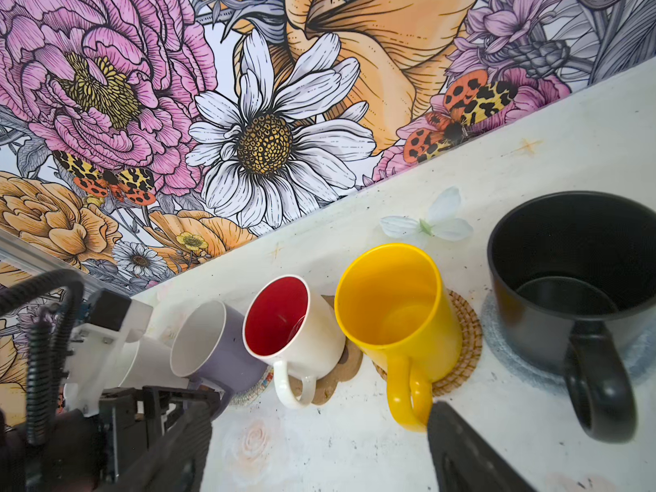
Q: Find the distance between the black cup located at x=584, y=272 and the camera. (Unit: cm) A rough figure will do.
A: The black cup located at x=584, y=272 sits about 21 cm away.
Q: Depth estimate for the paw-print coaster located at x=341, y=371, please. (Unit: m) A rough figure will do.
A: Looks like 0.29 m.
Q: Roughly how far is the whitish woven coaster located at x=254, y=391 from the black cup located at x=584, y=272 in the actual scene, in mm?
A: Estimated: 344 mm.
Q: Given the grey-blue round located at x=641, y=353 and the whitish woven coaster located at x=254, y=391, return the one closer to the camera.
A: The grey-blue round.
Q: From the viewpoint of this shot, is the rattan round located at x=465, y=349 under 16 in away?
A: yes
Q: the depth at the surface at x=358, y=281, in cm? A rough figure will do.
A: It's about 24 cm away.
